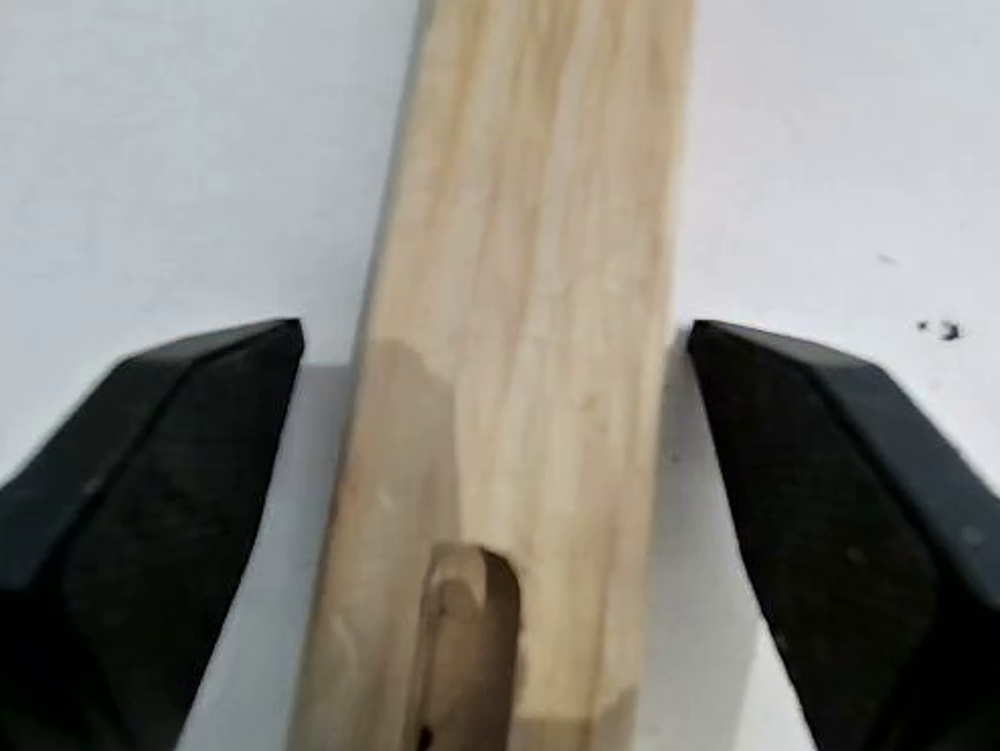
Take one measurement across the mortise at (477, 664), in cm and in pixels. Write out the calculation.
Actual size ~ 1.1 cm
Opposite edges: (415, 656), (516, 669)
Apparent size = sqrt((516 - 415)**2 + (669 - 656)**2) = 102 px
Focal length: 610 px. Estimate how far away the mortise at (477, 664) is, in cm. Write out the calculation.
Depth = focal length * actual size / apparent size = 610 * 1.1 / 102 = 6.6 cm
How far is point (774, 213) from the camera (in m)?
0.10
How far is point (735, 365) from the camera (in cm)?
8.4
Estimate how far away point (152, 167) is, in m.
0.10
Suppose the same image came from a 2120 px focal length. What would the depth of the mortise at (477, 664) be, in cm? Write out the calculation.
Depth = focal length * actual size / apparent size = 2120 * 1.1 / 102 = 22.9 cm
